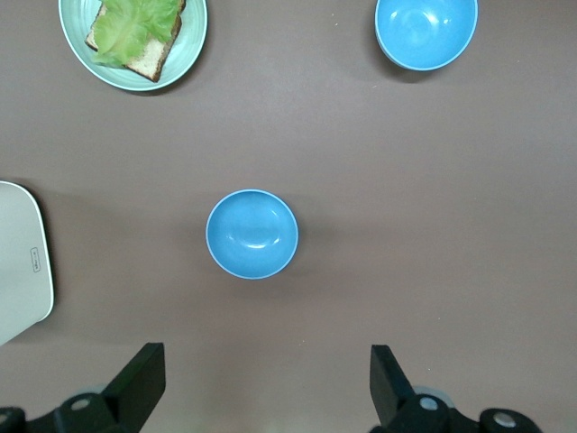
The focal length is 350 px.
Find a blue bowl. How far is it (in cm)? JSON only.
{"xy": [251, 225], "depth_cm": 54.7}
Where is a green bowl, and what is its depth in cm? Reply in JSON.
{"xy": [129, 78], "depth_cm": 49.7}
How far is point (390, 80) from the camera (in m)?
0.513
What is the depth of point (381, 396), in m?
0.130
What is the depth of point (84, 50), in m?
0.486
